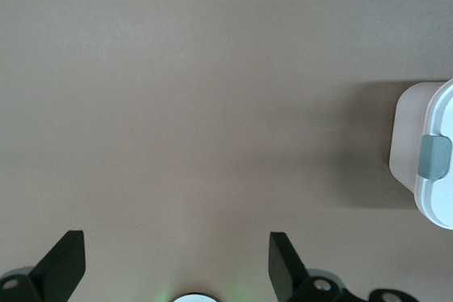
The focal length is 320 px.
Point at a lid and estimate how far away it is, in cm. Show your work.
Position in the image: (433, 183)
Endpoints: (433, 95), (433, 222)
Apparent span = 222 - 95 = 127 px
Physical span ≈ 19.7 cm
Distance from the camera = focal length * physical span / apparent span = 320 * 19.7 / 127 = 49.6 cm
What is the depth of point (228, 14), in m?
0.586
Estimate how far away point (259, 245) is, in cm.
68.0
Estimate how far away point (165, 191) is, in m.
0.669
